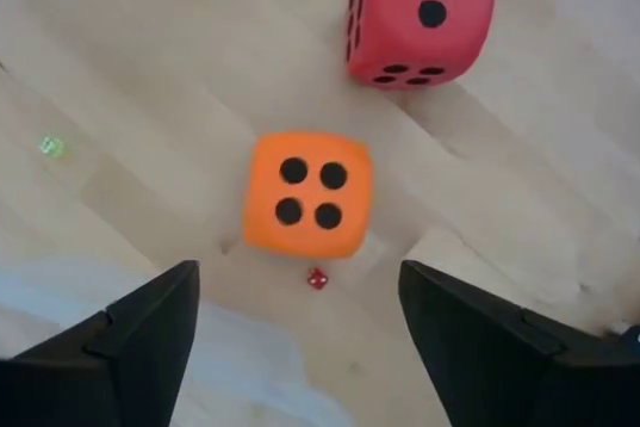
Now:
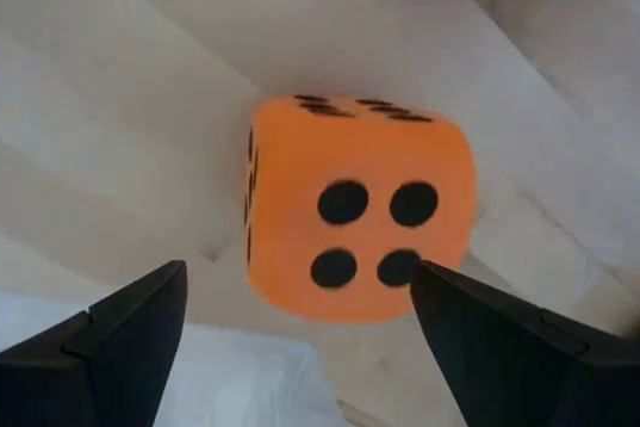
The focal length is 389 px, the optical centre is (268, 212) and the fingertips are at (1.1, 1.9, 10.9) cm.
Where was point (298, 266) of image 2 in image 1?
[268, 207]
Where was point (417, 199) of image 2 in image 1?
[335, 172]
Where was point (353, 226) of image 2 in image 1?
[299, 185]
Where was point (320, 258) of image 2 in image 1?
[280, 203]
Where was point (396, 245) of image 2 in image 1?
[324, 199]
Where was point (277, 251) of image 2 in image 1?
[257, 197]
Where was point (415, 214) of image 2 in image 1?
[334, 181]
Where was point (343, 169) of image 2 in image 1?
[294, 152]
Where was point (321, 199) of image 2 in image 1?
[282, 166]
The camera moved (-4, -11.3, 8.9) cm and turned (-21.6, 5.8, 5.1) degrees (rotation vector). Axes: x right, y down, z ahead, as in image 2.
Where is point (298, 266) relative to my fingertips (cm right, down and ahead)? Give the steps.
Match in image 1: (268, 207)
Lens distortion: small
With the camera's turn undone = (268, 207) rotated by (21.6, -5.8, -5.1) degrees = (219, 54)
Parallax in y = 54 − 266 = -212 px
Pixels from centre = 54 − 212 = -158 px
Depth = (focal length × move down − pixels from centre × move ahead) / parallax = (389 × (-11.3) − (-158) × 8.9) / (-212) = (-4395.7 − (-1406.2)) / (-212) = -2989.5 / (-212) = 14.1 cm
Right of the camera = (x − centre x) × depth / focal length = (298 − 268) × 14.1 / 389 = 1.1 cm
Down from the camera = (y − centre y) × depth / focal length = (266 − 212) × 14.1 / 389 = 2.0 cm
From the fingertips = (right, down, depth) − fingertips = (1.1, 2.0, 14.1) − (1.1, 1.9, 10.9) = (0.0, 0.1, 3.2) cm
Would the fingertips close on that exact spot? no
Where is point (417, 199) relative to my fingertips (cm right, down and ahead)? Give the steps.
Match in image 1: (335, 172)
Lens distortion: small
With the camera's turn undone = (335, 172) rotated by (21.6, -5.8, -5.1) degrees = (289, 6)
Parallax in y = 6 − 199 = -193 px
Pixels from centre = 6 − 212 = -206 px
Depth = (focal length × move down − pixels from centre × move ahead) / parallax = (389 × (-11.3) − (-206) × 8.9) / (-193) = (-4395.7 − (-1833.4)) / (-193) = -2562.3 / (-193) = 13.3 cm
Right of the camera = (x − centre x) × depth / focal length = (417 − 268) × 13.3 / 389 = 5.1 cm
Down from the camera = (y − centre y) × depth / focal length = (199 − 212) × 13.3 / 389 = -0.4 cm
From the fingertips = (right, down, depth) − fingertips = (5.1, -0.4, 13.3) − (1.1, 1.9, 10.9) = (4.0, -2.3, 2.4) cm
Would the fingertips close on that exact spot? no
